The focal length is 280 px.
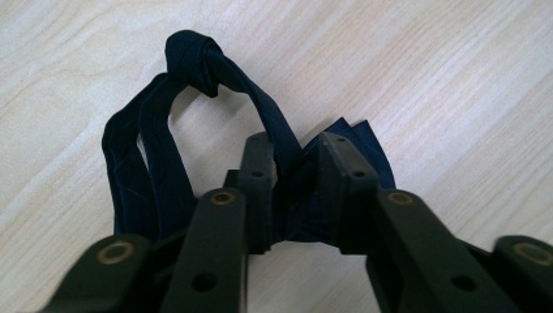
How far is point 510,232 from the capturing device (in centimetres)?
12.5

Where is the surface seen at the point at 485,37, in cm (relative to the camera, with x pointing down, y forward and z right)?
(-5.2, 12.3, 9.1)

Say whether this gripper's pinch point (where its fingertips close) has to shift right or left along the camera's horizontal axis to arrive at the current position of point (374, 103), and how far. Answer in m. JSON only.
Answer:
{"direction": "right", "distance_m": 0.033}

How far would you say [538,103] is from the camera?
0.407ft

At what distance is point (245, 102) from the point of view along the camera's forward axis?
0.399 feet

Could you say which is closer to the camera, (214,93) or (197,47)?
(197,47)

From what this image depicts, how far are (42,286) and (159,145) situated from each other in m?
0.085

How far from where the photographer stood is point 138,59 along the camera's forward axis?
0.391ft

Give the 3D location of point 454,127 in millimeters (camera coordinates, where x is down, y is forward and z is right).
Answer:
(-13, 124, 78)

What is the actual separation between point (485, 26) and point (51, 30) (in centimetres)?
18.6

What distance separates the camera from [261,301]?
12.3 centimetres

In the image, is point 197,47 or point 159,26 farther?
point 159,26

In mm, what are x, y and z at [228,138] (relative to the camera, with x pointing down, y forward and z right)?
(-8, 122, -20)

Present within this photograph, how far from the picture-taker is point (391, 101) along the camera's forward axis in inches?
4.83

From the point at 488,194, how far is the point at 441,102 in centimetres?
4.6

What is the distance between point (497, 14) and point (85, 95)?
18.1cm

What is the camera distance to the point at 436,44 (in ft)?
0.401

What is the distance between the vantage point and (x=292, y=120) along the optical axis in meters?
0.122

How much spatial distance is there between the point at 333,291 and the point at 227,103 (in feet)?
0.308

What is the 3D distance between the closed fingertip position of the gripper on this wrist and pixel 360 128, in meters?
0.031

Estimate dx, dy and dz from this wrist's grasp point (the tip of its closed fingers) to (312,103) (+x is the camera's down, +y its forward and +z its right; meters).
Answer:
(-0.025, 0.010, 0.005)

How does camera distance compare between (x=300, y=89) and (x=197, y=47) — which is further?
(x=300, y=89)

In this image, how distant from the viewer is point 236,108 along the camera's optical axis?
0.121 meters

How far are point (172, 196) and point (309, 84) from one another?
0.072 m

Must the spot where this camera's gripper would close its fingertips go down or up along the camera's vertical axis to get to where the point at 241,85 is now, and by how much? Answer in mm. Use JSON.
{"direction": "up", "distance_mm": 27}
